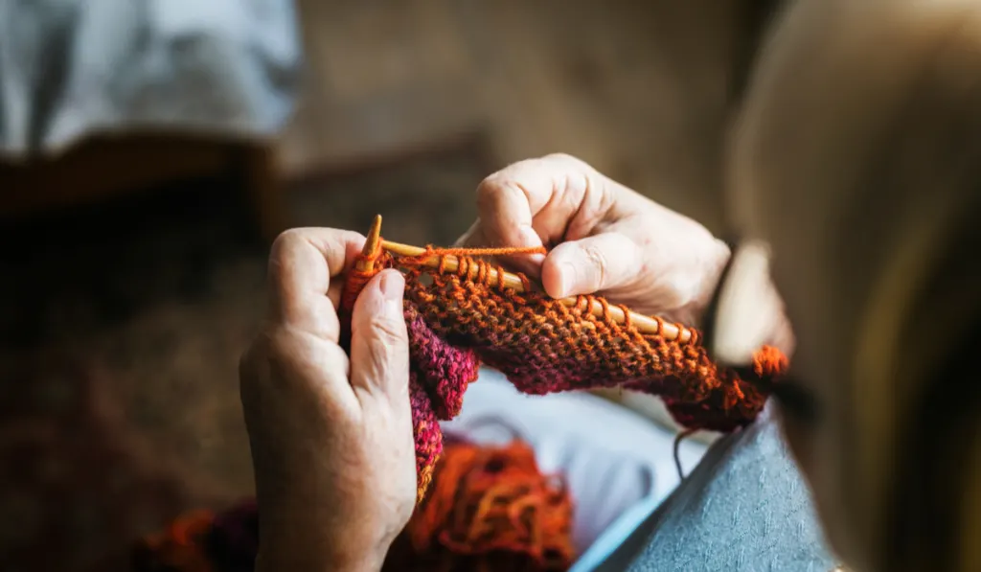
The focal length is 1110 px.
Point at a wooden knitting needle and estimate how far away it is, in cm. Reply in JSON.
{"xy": [518, 285], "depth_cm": 47.4}
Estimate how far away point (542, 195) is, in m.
0.483
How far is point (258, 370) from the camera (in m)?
0.456
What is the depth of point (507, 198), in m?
0.474
